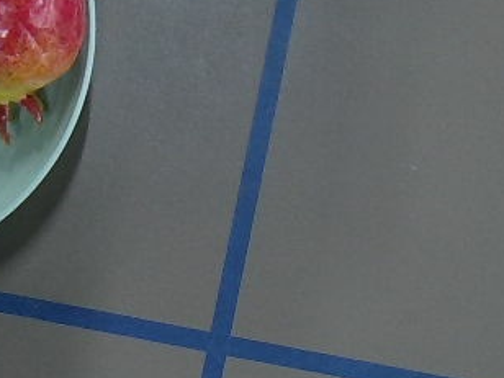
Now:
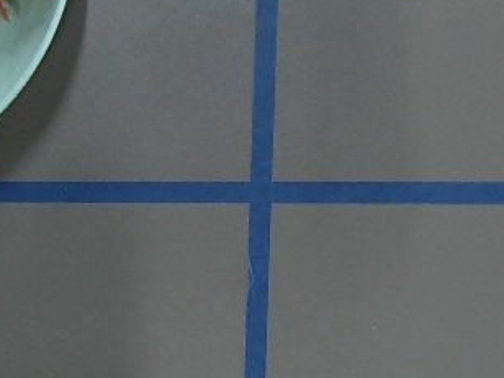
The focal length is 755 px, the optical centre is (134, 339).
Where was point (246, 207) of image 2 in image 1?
[202, 354]
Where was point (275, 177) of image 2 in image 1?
[234, 332]
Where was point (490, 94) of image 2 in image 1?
[438, 293]
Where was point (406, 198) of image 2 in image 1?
[349, 374]
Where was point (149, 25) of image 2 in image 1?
[141, 168]
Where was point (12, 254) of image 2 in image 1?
out of view
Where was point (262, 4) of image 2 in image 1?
[248, 170]
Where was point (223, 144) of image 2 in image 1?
[191, 292]
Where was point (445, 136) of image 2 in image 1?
[393, 324]
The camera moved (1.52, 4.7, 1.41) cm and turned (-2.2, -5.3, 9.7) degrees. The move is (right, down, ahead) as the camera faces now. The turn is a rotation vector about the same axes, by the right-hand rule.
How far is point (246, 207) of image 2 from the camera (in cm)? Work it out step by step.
Match in image 1: (202, 354)
Lens distortion: small
Corrected for the turn = (202, 354) rotated by (2.2, 5.3, -9.7) degrees = (272, 307)
Disparity in y = 307 − 207 = 100 px
Pixels from centre = 307 − 339 = -32 px
Depth = (focal length × move down − pixels from centre × move ahead) / disparity = (755 × 4.7 − (-32) × 1.41) / 100 = (3548.5 − (-45.12)) / 100 = 3593.62 / 100 = 35.9 cm
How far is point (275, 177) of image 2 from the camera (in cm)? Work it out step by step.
Match in image 1: (234, 332)
Lens distortion: small
Corrected for the turn = (234, 332) rotated by (2.2, 5.3, -9.7) degrees = (301, 280)
Disparity in y = 280 − 177 = 103 px
Pixels from centre = 280 − 339 = -59 px
Depth = (focal length × move down − pixels from centre × move ahead) / disparity = (755 × 4.7 − (-59) × 1.41) / 103 = (3548.5 − (-83.19)) / 103 = 3631.69 / 103 = 35.3 cm
